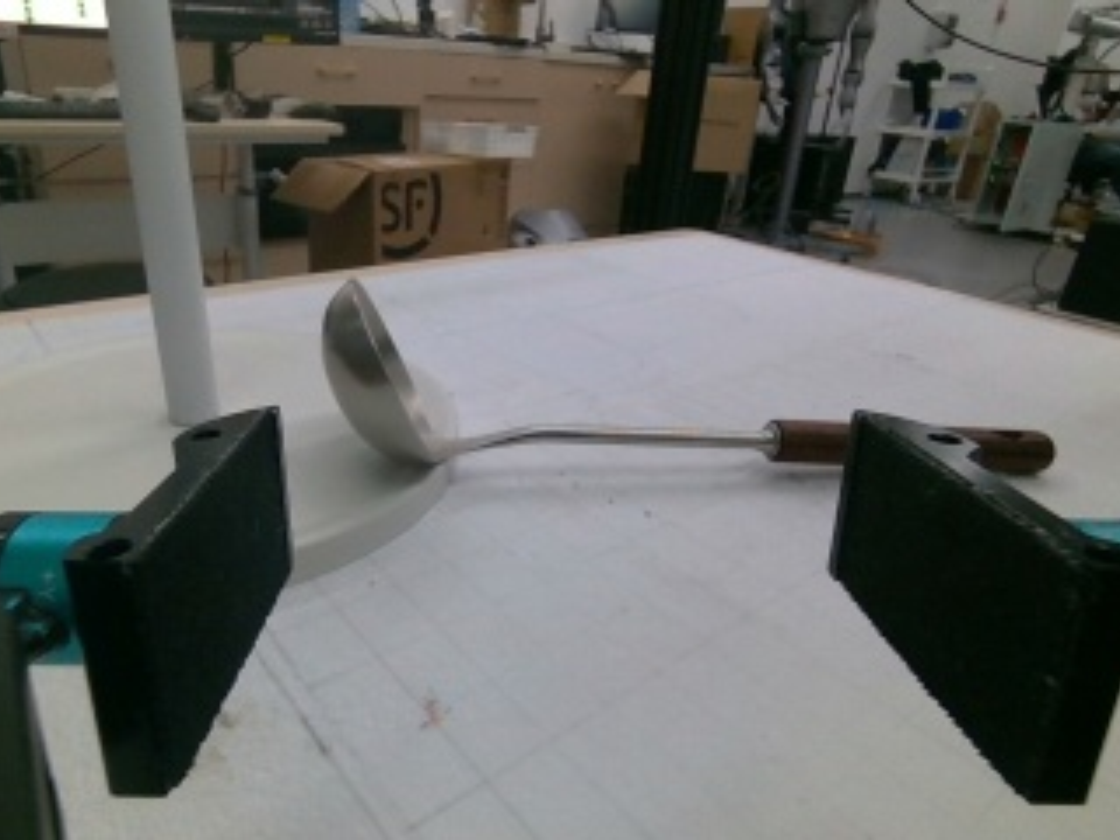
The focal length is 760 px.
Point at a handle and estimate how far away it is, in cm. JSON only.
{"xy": [1016, 449], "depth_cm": 30.6}
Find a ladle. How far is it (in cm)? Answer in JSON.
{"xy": [369, 376], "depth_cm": 25.1}
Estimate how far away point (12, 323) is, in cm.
41.4
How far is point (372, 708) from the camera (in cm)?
18.9
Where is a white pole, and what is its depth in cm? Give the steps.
Position in the image: (141, 43)
Opposite edges: (136, 215), (195, 207)
Apparent size = √((195 - 136)² + (215 - 207)²) = 60 px
Real size ≈ 2.0 cm
Distance from the camera = focal length · real size / apparent size = 760 · 2.0 / 60 = 25.3 cm
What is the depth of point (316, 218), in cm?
202.0
